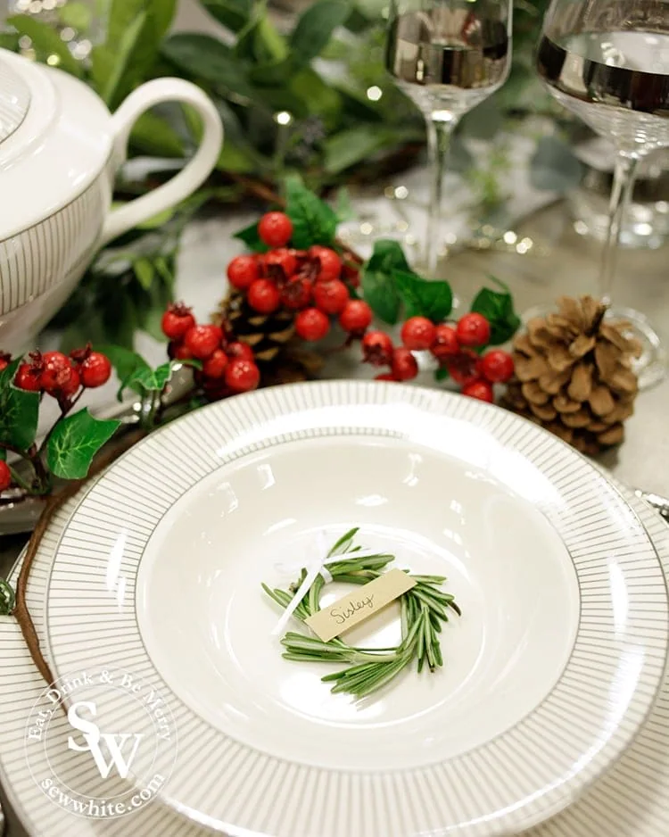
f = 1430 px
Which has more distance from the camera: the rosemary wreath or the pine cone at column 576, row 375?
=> the pine cone
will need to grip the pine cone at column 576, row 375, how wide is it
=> 5.8 centimeters
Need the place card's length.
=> 4.1 centimeters
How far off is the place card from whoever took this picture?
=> 53.1 centimeters
